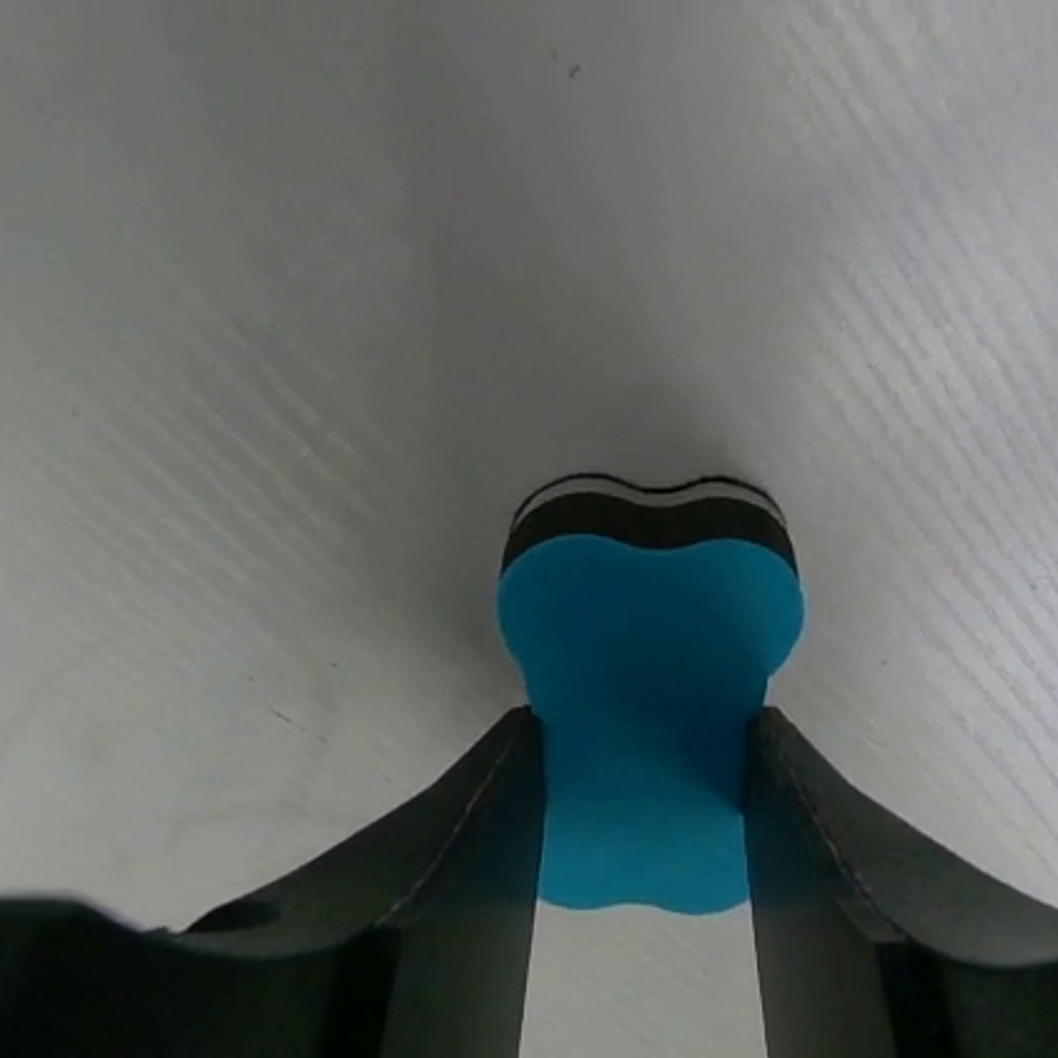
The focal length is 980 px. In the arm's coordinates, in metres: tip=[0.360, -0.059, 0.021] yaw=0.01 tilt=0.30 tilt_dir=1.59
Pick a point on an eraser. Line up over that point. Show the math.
Eraser: at (643, 705)
Going straight down, the gripper lands at: (640, 730)
Error right in the image ≈ 0.001 m
Error up in the image ≈ 0.011 m
Image right, in the arm's axes = (cos(yaw), sin(yaw)) = (cos(0.01), sin(0.01)) = (1.000, 0.010)
Image up, in the arm's axes = (-sin(yaw), cos(yaw)) = (-0.010, 1.000)
Move = error right × image right + error up × image up = 0.001 × (1.000, 0.010) + 0.011 × (-0.010, 1.000) = (0.001, 0.011) m
New position = tip + move = (0.360, -0.059) + (0.001, 0.011) = (0.361, -0.048) m
Distance to move = √(0.001² + 0.011²) = 0.011 m
Lined up before the move (within 0.02 m)? 0.011 < 0.02, so yes
